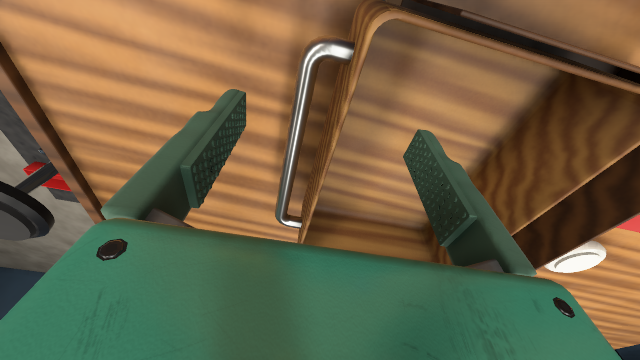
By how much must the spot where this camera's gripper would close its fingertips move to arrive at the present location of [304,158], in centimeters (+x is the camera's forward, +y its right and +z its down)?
(10.0, -2.4, 1.0)

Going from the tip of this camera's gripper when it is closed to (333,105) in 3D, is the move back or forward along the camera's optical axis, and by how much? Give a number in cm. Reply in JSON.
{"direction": "forward", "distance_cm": 1.8}

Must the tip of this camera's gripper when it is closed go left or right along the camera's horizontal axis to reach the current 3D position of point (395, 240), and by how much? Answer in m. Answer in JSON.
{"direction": "right", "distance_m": 0.083}

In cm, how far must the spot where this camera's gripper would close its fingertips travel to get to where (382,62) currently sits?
7.0

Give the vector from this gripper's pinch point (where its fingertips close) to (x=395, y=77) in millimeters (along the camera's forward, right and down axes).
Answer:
(31, 50, -45)

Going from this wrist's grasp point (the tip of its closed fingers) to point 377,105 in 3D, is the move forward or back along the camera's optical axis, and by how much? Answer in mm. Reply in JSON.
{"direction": "forward", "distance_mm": 47}

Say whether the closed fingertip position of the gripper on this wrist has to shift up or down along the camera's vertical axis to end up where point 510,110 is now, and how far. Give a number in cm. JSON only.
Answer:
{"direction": "up", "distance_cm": 2.4}

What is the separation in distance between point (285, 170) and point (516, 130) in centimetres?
19.9

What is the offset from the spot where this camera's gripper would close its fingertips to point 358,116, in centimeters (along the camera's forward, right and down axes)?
(5.4, 2.6, -2.2)

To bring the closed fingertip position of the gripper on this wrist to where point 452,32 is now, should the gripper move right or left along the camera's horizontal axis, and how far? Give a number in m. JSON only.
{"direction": "right", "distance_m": 0.047}

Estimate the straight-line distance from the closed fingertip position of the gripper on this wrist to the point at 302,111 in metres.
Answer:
0.02

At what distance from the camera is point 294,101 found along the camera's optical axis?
142 millimetres

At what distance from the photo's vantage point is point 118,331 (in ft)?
0.11

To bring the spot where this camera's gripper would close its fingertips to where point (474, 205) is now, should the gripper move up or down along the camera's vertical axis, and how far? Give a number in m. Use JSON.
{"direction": "down", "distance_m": 0.043}

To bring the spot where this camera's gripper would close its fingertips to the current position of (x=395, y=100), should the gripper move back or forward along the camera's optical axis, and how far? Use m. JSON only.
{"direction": "forward", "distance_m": 0.043}

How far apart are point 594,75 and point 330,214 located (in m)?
0.23

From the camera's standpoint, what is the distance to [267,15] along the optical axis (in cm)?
16.0

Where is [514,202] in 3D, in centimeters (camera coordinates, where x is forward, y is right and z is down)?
(18.5, 15.8, 1.8)

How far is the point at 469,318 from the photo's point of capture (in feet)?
0.15

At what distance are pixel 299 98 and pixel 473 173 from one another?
196 mm
